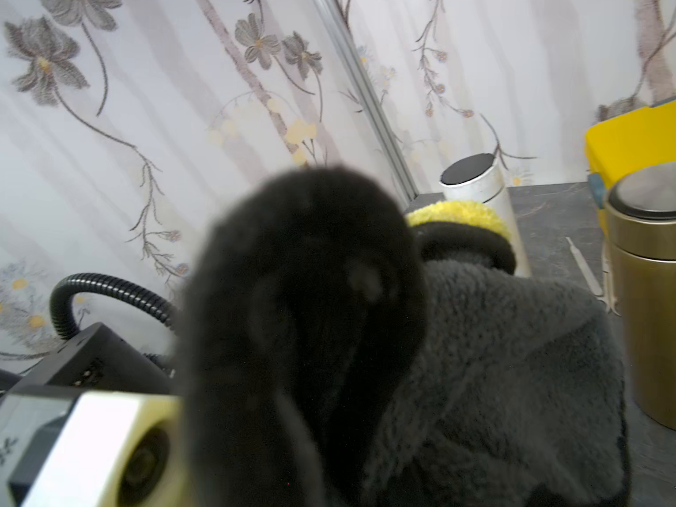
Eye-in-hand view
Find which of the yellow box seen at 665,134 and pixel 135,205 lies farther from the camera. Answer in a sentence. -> Of the yellow box seen at 665,134 and pixel 135,205, the camera is farther from pixel 135,205.
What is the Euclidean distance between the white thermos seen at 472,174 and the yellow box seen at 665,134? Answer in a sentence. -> The distance separating the white thermos seen at 472,174 and the yellow box seen at 665,134 is roughly 0.217m.
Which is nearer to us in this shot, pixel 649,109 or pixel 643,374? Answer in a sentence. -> Measured from the camera, the closer of pixel 649,109 and pixel 643,374 is pixel 643,374.
